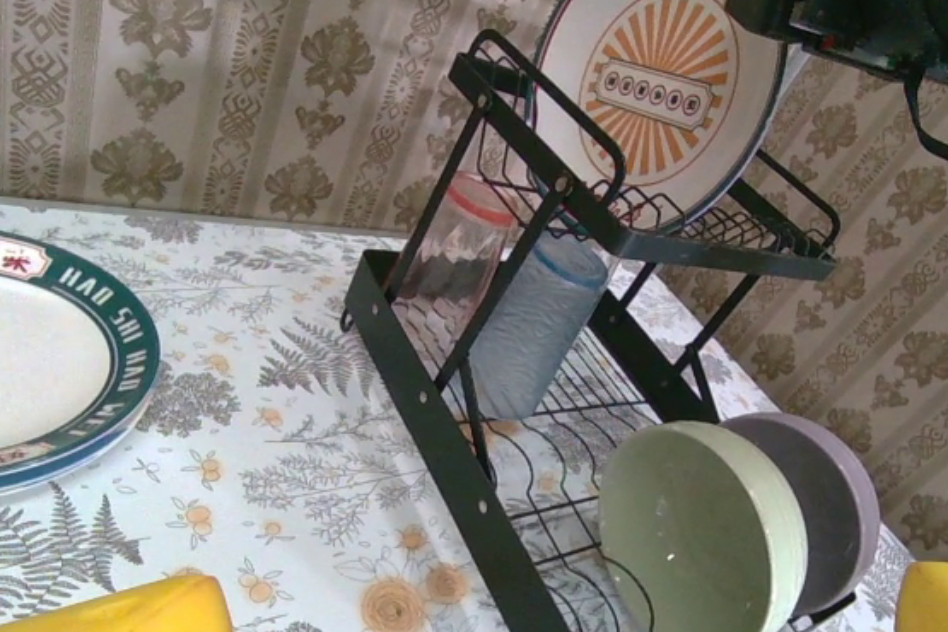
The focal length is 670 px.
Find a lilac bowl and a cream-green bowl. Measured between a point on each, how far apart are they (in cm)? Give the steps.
Lilac bowl: at (830, 494), depth: about 45.8 cm
Cream-green bowl: at (702, 537), depth: about 46.8 cm
Gap across the image: about 9.2 cm
Depth gap = 46.8 - 45.8 = 1.0 cm
Total distance = sqrt(gap across the image^2 + depth gap^2) = sqrt(9.2^2 + 1.0^2) = 9.3 cm
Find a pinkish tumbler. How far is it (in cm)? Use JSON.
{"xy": [455, 246], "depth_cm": 50.0}
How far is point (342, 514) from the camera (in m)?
0.437
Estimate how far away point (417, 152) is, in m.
0.708
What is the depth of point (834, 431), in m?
0.869
